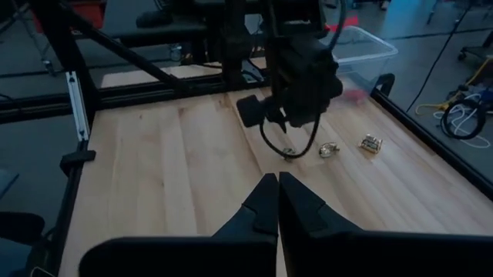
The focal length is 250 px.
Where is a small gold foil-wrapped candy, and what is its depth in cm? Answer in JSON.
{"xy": [370, 145], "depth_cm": 53.4}
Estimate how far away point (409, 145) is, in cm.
56.1
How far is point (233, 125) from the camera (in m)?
0.590
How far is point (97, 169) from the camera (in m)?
0.483
